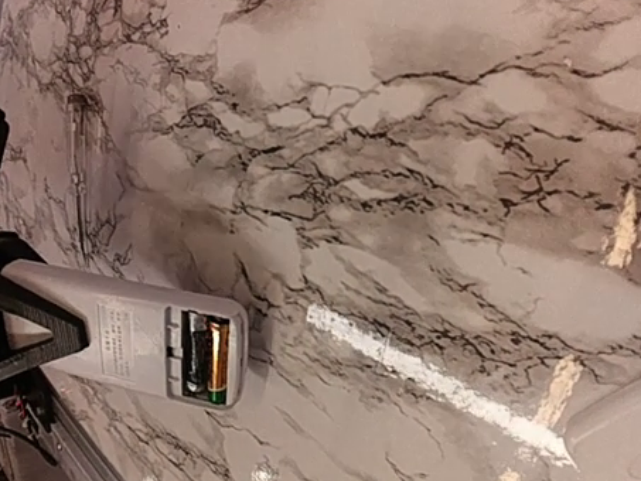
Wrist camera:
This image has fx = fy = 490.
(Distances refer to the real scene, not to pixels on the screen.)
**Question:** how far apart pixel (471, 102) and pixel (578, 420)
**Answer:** 110 millimetres.

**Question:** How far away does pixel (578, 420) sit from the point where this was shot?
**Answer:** 137 millimetres.

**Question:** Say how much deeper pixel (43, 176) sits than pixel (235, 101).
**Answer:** 174 millimetres.

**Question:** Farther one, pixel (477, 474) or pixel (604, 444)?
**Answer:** Pixel (477, 474).

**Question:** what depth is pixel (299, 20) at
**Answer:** 191 millimetres.

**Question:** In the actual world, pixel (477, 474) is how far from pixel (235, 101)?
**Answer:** 191 millimetres.

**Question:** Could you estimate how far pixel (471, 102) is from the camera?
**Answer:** 150 millimetres.

